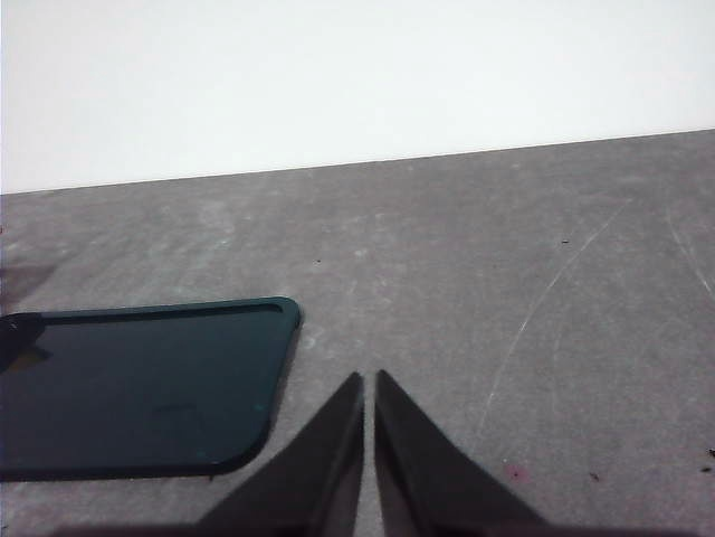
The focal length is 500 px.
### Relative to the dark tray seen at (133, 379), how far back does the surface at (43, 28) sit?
Behind the dark tray seen at (133, 379), at a greater camera distance, sits the surface at (43, 28), by 29.9 cm.

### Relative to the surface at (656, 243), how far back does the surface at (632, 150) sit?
Behind the surface at (656, 243), at a greater camera distance, sits the surface at (632, 150), by 20.5 cm.

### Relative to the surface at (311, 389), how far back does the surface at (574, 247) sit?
Behind the surface at (311, 389), at a greater camera distance, sits the surface at (574, 247), by 12.1 cm.

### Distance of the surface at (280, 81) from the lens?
Along the camera's viewing axis, the surface at (280, 81) is 66.2 cm out.

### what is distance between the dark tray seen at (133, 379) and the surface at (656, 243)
The surface at (656, 243) lies at a distance from the dark tray seen at (133, 379) of about 42.8 cm.

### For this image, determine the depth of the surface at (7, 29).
The z-distance from the camera to the surface at (7, 29) is 64.4 cm.

